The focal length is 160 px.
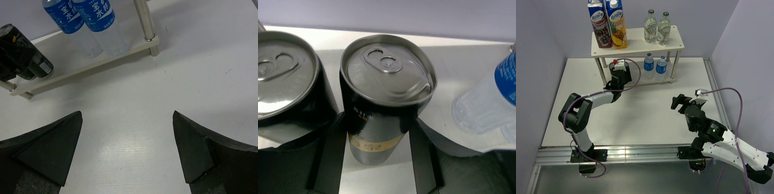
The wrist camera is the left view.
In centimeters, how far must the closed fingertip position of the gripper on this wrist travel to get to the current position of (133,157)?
24.3

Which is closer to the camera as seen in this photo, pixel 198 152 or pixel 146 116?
pixel 198 152

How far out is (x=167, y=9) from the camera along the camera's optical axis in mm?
532

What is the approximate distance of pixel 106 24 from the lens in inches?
12.92

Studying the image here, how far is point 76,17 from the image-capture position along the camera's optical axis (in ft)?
1.140

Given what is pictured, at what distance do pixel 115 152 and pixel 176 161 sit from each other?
140 mm

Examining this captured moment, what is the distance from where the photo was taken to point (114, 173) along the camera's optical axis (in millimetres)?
359

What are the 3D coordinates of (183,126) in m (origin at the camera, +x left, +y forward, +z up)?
(-0.038, 0.116, -0.023)

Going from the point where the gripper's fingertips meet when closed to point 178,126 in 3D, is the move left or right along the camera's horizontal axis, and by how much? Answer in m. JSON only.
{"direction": "right", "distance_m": 0.043}

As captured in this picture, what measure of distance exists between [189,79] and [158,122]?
13.3 centimetres

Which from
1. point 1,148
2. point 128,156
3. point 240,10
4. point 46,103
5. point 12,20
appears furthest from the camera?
point 12,20

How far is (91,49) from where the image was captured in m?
0.425

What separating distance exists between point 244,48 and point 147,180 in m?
0.390

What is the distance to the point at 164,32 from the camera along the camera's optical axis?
0.491 meters

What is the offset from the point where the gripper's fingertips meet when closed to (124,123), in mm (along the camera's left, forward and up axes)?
(14, 253, -51)

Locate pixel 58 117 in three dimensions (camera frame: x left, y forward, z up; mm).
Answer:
(225, 479, -65)

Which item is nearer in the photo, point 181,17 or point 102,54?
point 102,54

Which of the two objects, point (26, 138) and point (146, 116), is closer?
point (26, 138)

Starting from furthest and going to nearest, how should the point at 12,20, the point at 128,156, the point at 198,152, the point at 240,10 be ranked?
1. the point at 12,20
2. the point at 240,10
3. the point at 128,156
4. the point at 198,152

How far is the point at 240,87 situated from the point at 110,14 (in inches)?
12.80

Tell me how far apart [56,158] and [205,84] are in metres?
0.365

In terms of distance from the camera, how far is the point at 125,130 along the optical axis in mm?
395

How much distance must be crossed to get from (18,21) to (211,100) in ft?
2.552

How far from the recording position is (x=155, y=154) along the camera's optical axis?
348 mm

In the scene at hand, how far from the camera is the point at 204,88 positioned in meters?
0.376

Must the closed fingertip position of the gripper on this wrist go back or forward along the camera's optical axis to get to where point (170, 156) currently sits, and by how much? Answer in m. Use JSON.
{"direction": "forward", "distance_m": 0.188}

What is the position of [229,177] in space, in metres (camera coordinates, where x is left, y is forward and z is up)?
(-0.038, 0.062, -0.032)
